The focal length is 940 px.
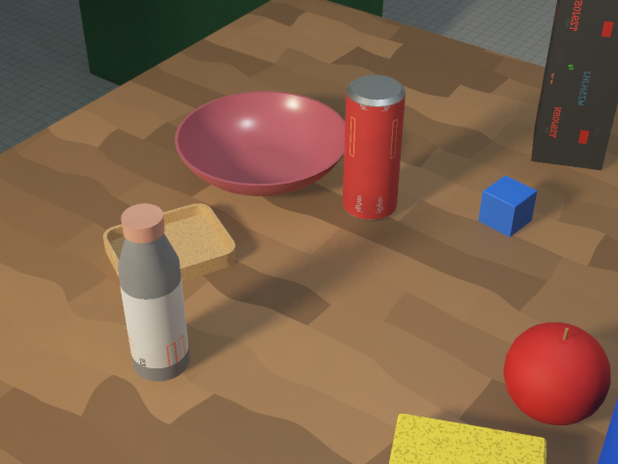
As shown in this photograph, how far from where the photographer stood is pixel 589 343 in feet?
2.24

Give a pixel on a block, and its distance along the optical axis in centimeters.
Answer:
(507,206), 87.1 centimeters

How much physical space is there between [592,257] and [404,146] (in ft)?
0.80

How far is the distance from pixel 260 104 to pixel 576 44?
33.2 centimetres

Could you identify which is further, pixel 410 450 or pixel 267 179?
pixel 267 179

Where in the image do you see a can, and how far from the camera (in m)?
(373, 146), 0.849 m

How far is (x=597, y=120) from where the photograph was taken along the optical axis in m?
0.94

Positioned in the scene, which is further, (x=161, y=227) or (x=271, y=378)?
(x=271, y=378)

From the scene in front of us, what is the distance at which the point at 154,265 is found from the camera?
2.218 ft

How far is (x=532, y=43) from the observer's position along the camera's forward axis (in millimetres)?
2787

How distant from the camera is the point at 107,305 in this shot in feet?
2.66

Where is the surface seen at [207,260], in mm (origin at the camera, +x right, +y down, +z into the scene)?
(-91, 25, 836)

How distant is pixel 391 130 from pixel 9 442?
0.41 metres

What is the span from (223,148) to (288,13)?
1.137 ft

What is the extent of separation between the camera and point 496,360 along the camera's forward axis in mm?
764

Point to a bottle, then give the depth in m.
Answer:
(153, 296), 0.687 m

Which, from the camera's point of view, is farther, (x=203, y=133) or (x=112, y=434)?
(x=203, y=133)

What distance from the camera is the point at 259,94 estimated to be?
1015mm

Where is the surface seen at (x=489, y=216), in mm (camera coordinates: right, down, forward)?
(171, -15, 894)

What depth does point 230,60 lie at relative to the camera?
1160mm
